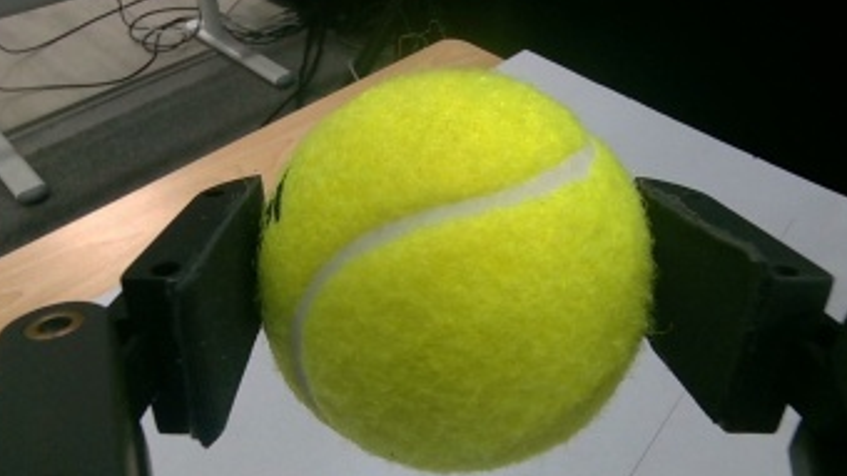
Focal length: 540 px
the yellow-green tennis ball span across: 2.6 inches
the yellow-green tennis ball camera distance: 3.0 inches
